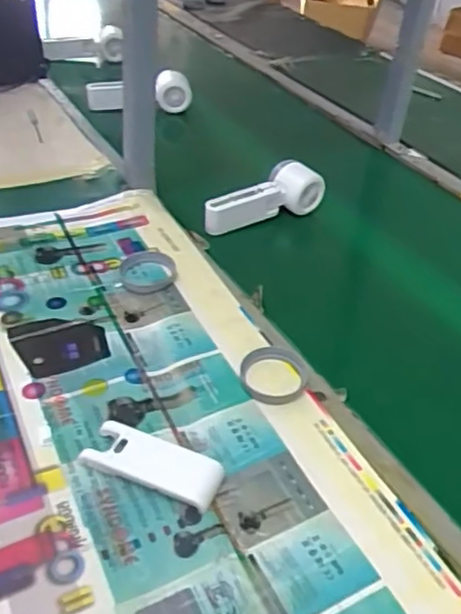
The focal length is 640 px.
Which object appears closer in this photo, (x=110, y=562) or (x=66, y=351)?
(x=110, y=562)

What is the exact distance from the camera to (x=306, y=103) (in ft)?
3.687

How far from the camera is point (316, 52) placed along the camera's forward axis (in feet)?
4.397

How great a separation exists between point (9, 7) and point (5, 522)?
85.3cm

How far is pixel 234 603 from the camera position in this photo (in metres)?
0.416

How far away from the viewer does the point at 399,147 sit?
0.985 m

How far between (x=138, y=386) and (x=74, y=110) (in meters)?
0.589

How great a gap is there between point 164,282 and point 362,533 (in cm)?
31.9

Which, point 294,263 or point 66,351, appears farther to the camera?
point 294,263

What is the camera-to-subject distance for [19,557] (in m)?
0.426

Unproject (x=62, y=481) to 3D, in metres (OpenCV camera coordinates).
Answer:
(-0.121, 0.125, 0.476)

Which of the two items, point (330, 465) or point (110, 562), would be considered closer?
point (110, 562)

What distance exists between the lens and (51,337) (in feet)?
1.949

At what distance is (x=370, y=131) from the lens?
3.337ft

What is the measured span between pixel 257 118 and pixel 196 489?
76.9 centimetres

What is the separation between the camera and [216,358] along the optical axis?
583 millimetres

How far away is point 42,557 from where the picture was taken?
42.8cm

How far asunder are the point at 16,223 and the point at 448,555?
551 mm

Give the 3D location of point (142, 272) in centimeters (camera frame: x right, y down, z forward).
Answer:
(-9.3, -3.7, 67.8)

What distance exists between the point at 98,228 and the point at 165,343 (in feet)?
0.683

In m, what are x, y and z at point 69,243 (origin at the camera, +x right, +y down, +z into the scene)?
(-0.178, -0.072, 0.711)

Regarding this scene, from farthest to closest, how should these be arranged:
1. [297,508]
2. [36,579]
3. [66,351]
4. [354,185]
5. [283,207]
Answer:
[354,185] → [283,207] → [66,351] → [297,508] → [36,579]

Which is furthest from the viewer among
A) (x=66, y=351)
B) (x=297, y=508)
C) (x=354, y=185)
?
(x=354, y=185)
